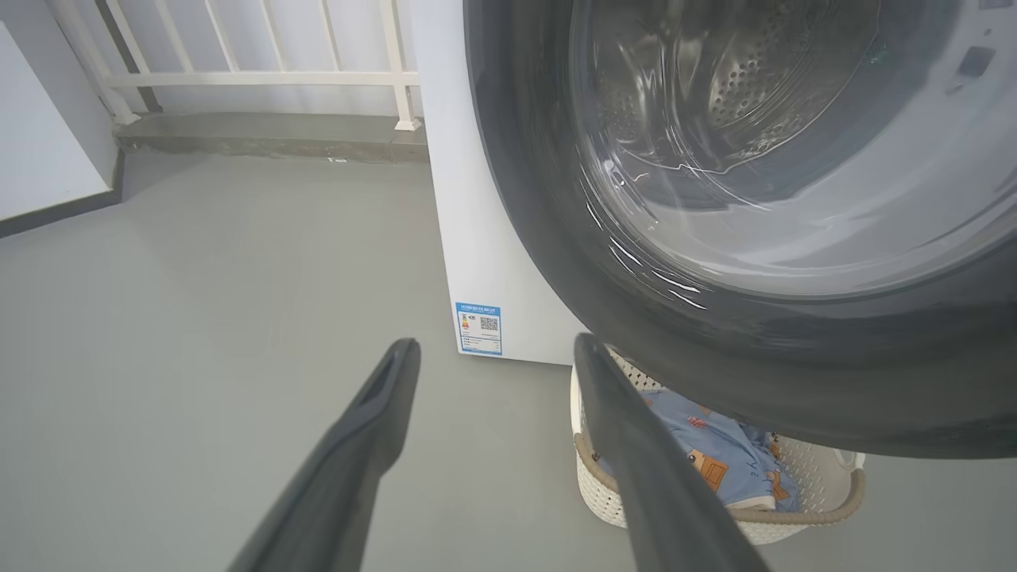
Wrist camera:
How far should the jaws open to grab the blue label sticker at (478,328)?
A. 6.5 cm B. 4.0 cm
Answer: A
I'd like the distance from the camera to the blue label sticker at (478,328).
A. 59.1 cm B. 98.4 cm C. 35.6 cm
Answer: A
How far is the light blue clothes at (715,453) located from the white railing at (262,79)?
A. 149.2 cm B. 71.6 cm C. 103.4 cm
Answer: A
The white railing at (262,79) — depth?
A. 119.9 cm B. 250.0 cm
Answer: A
